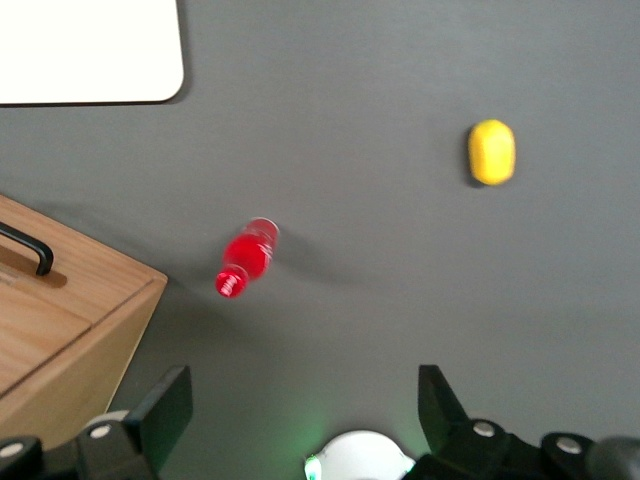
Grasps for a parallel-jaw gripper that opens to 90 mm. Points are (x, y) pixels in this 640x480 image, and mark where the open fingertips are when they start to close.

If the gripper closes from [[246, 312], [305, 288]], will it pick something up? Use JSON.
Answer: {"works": false, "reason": "misses"}

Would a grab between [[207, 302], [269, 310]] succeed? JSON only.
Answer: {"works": false, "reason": "misses"}

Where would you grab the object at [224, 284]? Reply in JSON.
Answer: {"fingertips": [[203, 284], [264, 263]]}

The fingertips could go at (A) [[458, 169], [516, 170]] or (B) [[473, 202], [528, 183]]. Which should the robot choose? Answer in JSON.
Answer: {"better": "A", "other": "misses"}

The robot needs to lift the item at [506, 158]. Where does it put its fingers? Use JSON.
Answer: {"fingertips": [[485, 186], [490, 116]]}

